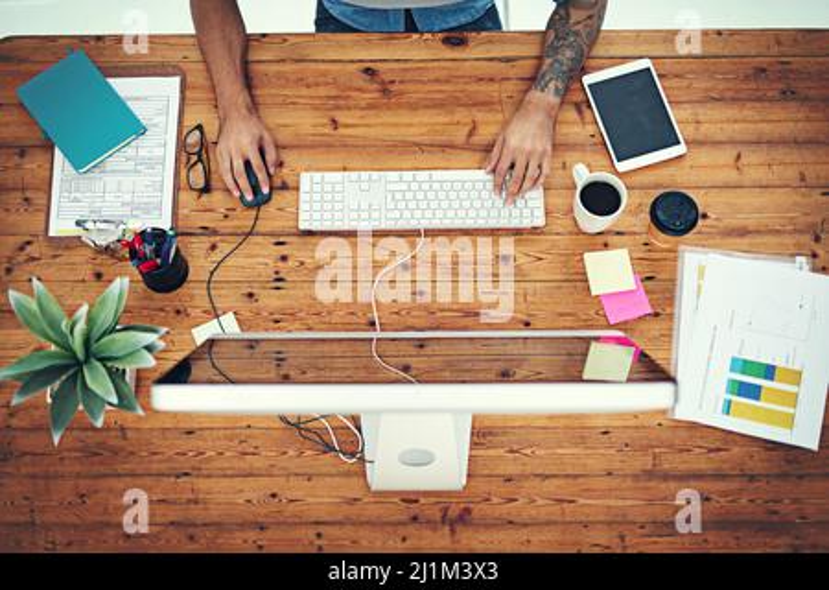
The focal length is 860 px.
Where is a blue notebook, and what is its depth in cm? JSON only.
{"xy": [80, 111], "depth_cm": 151.0}
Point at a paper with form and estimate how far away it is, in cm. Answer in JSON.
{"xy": [126, 168], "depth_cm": 150.1}
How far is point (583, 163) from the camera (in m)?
1.50
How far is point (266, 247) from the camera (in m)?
1.47
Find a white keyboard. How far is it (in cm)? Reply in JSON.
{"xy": [411, 201], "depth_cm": 146.7}
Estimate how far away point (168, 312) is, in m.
1.44
